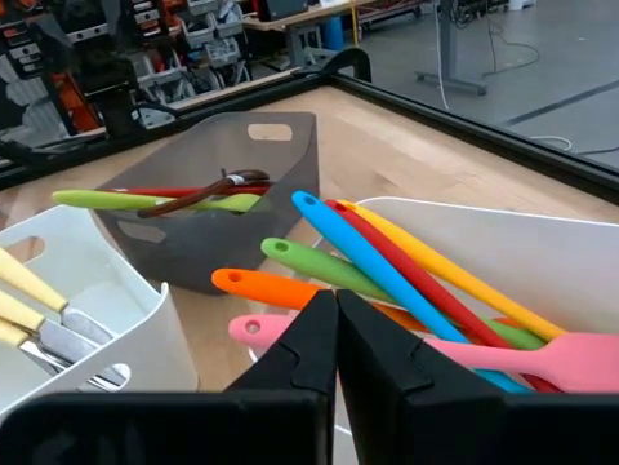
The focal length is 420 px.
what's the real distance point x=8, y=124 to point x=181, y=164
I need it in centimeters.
445.4
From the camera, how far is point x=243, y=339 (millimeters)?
178
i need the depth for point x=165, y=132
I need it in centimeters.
69.2
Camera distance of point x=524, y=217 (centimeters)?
22.3
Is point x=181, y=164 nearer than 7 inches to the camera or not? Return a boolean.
false
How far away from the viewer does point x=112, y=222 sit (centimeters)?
32.1
